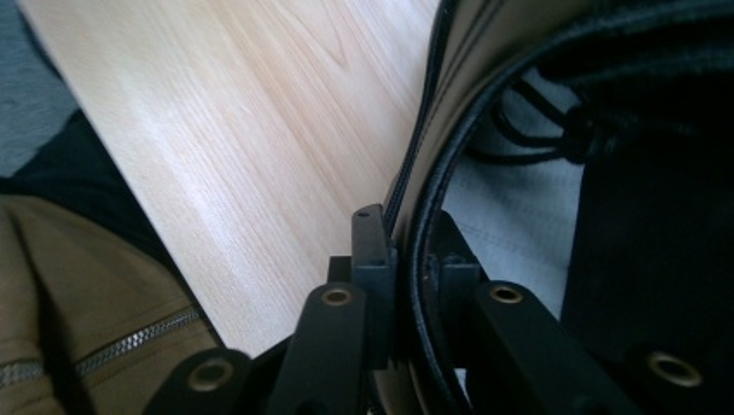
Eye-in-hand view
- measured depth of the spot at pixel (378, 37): 8 inches
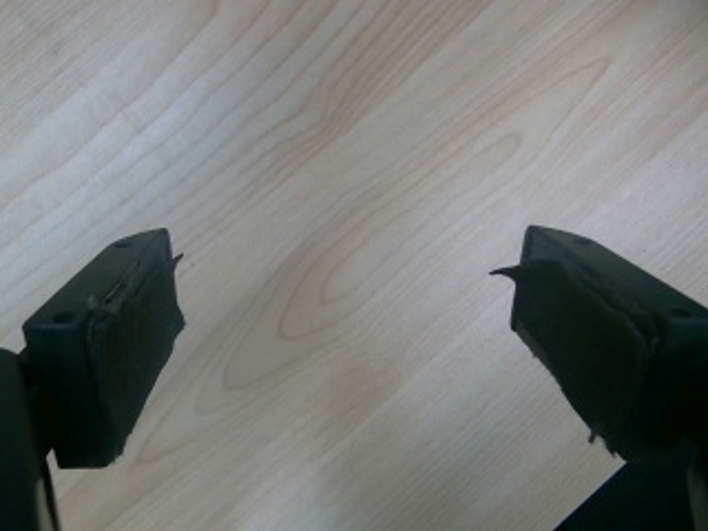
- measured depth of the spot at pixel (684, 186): 8 inches
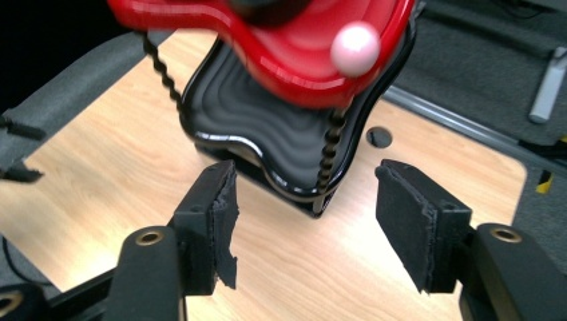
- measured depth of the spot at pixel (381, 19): 8 inches
